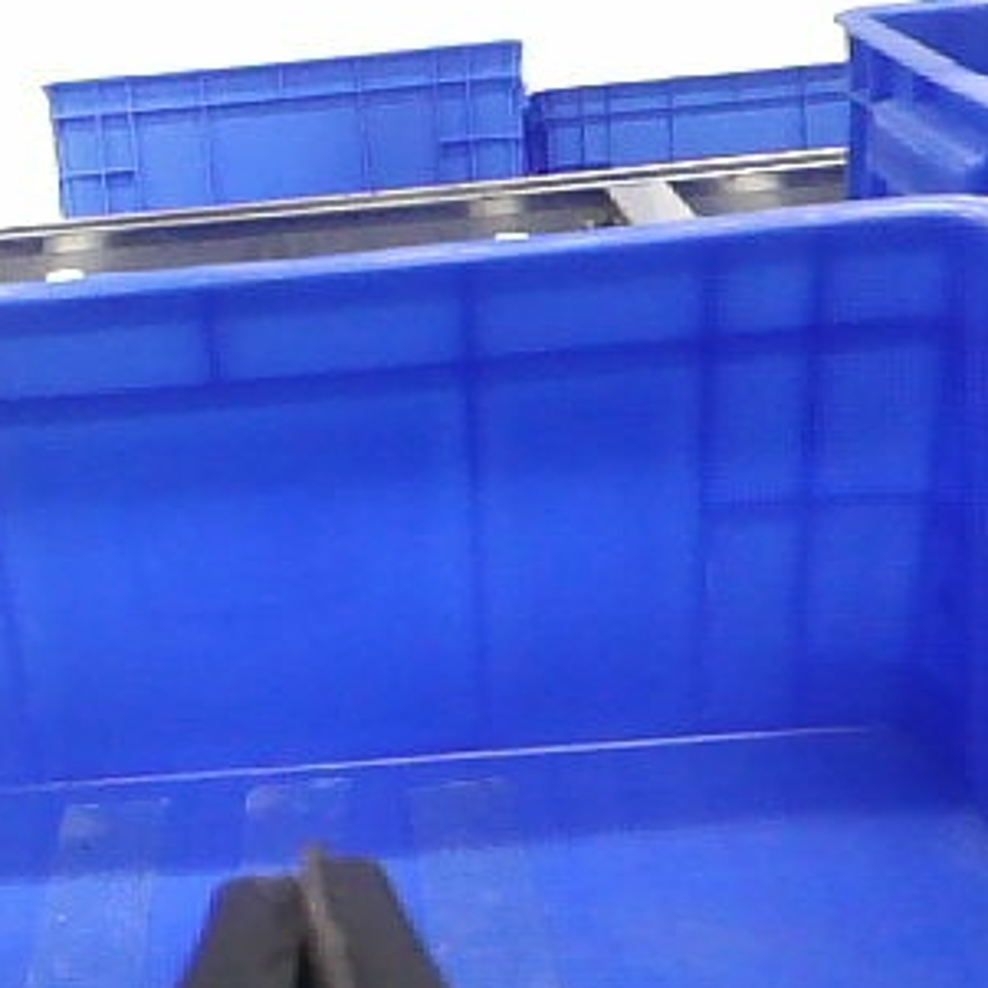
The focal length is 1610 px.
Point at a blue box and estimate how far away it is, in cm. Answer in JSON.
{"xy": [395, 119], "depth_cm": 147.2}
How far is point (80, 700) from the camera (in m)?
0.489
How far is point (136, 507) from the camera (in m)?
0.460
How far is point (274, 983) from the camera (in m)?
0.094
